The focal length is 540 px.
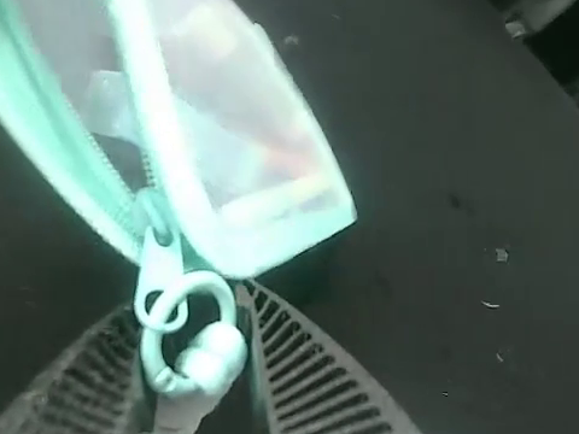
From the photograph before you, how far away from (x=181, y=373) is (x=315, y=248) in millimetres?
169

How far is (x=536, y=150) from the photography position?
14.58 inches

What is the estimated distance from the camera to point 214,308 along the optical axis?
4.80 inches

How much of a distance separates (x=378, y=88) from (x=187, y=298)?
9.95 inches

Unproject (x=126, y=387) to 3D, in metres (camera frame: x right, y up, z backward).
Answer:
(-0.029, -0.031, -0.096)

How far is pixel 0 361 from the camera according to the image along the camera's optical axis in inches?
7.94

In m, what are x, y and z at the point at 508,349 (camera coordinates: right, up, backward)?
(0.117, -0.071, -0.296)

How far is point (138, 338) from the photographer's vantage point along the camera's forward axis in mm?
108

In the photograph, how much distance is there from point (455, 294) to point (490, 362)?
3.8 centimetres

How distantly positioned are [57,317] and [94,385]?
0.445 ft

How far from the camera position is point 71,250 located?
228 mm

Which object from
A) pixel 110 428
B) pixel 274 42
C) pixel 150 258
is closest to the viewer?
pixel 110 428

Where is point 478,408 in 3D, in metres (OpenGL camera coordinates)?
(0.094, -0.095, -0.275)

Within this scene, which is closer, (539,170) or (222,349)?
(222,349)

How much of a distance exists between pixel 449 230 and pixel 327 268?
8.4 centimetres

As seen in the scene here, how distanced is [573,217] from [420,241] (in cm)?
12.2

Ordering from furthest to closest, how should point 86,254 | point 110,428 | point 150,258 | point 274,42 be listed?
point 274,42, point 86,254, point 150,258, point 110,428

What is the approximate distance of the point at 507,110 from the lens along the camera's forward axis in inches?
14.78

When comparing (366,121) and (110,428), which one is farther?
(366,121)

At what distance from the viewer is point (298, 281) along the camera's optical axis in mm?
264

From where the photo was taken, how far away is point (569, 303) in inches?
12.86

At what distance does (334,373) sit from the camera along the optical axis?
0.325 ft
